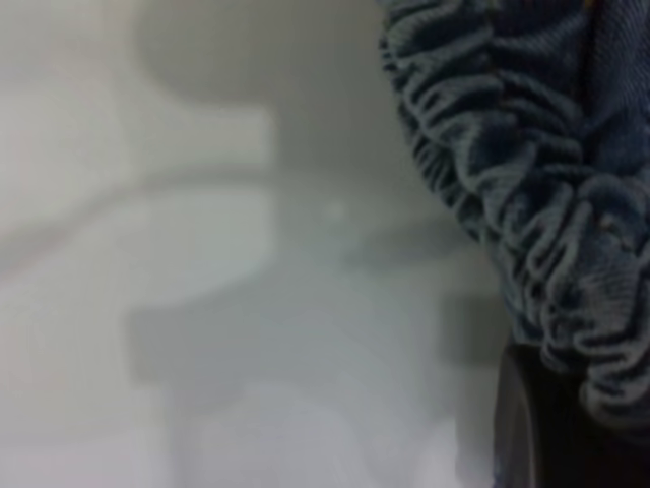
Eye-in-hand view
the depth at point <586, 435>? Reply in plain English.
Along the camera's viewing axis, point <586, 435> is 9.8 centimeters out.
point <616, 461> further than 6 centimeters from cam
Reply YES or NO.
YES
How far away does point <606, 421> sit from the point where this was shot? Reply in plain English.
Measured from the camera, point <606, 421> is 10.3 centimeters away.
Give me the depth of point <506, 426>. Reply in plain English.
In this image, the depth of point <506, 426> is roughly 12.3 centimeters.
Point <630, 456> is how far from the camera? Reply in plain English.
The image puts point <630, 456> at a depth of 9.6 centimeters.
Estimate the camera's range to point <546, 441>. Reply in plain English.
From the viewpoint of this photo, point <546, 441> is 9.3 centimeters away.
